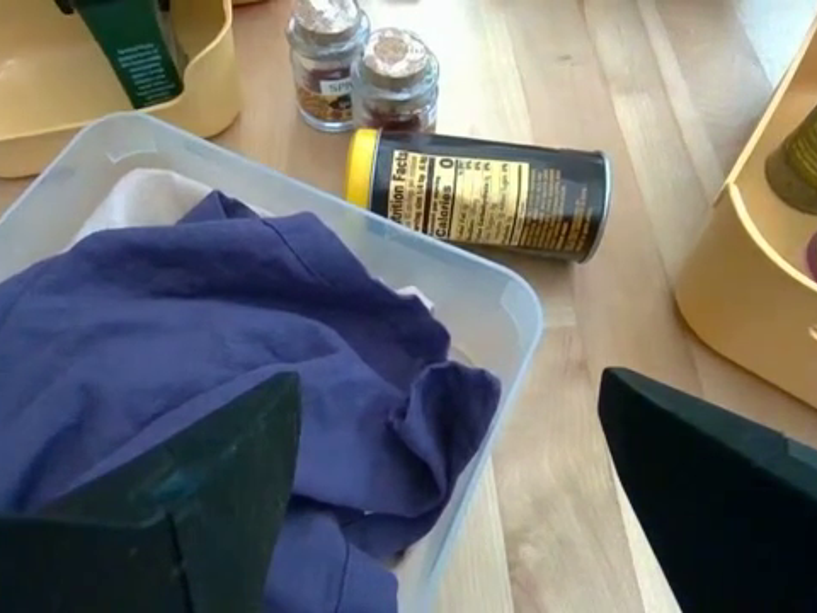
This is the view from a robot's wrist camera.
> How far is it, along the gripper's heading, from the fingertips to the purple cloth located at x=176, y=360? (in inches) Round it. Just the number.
2
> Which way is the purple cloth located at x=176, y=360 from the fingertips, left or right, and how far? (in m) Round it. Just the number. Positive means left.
+0.07
